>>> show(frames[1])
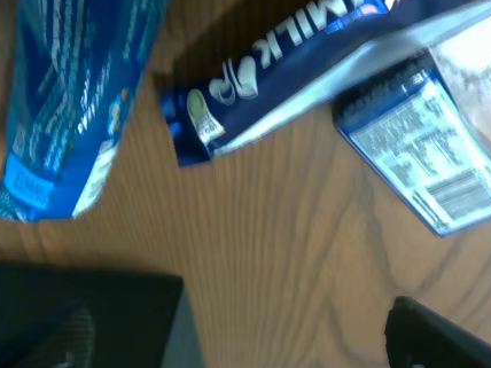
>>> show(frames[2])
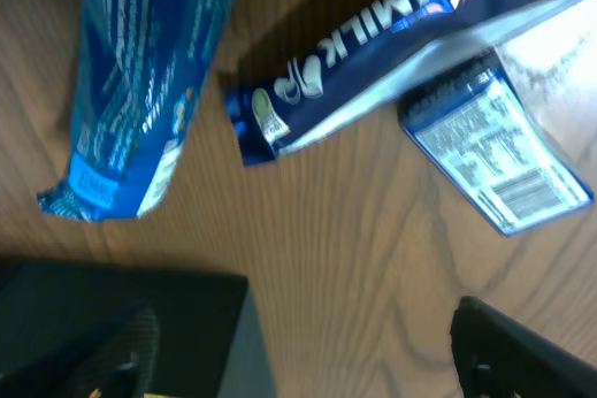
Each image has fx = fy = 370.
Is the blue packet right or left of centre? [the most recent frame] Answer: left
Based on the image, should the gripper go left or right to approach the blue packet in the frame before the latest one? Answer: left
